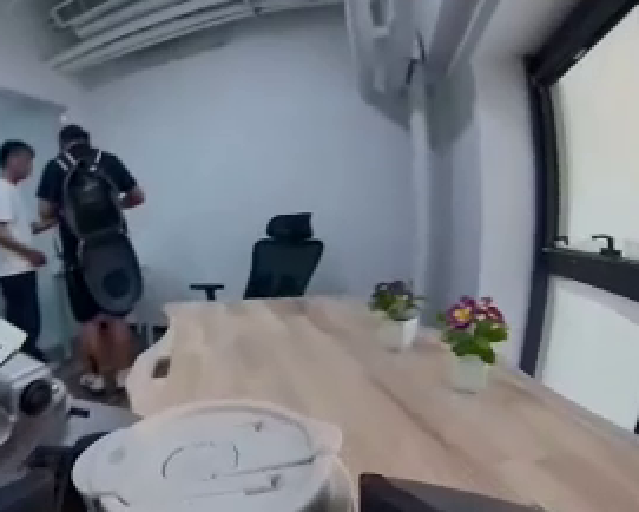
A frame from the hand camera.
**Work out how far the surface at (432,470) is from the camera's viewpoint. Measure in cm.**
37.3

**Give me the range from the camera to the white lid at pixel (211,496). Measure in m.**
0.092

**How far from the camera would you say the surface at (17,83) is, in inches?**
93.5

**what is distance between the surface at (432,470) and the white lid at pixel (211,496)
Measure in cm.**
36.3

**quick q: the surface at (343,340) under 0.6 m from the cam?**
no

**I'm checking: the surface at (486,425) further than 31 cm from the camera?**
yes

